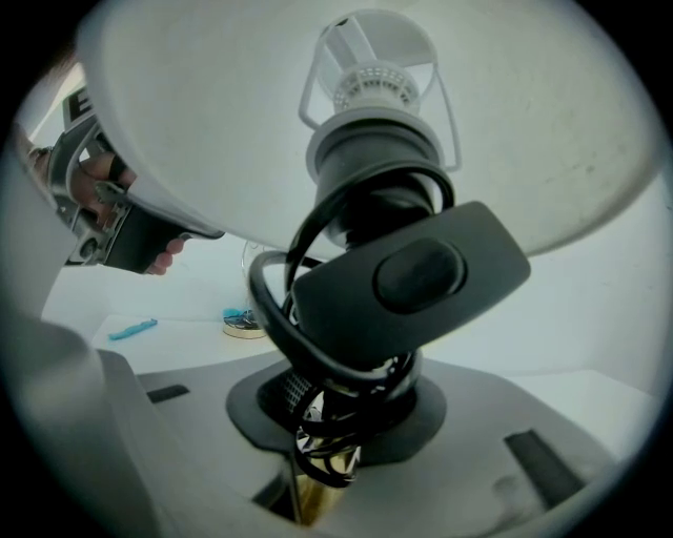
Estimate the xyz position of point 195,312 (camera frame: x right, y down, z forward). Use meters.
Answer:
(-0.488, 0.155, 0.426)

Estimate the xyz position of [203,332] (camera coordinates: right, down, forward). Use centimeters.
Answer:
(-39.8, 19.4, 37.0)

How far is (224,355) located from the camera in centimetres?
29.8

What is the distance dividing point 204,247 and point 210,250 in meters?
0.025

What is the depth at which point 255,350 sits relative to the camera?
368 mm

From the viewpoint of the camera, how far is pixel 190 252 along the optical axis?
0.411 metres

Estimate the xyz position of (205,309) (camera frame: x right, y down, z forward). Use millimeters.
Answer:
(-467, 150, 458)

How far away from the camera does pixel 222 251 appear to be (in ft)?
1.653

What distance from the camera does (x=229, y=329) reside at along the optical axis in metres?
0.414

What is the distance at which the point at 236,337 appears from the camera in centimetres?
40.7

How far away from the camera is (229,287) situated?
53.6 cm

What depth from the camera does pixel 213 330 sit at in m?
0.410

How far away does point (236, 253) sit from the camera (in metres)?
0.550
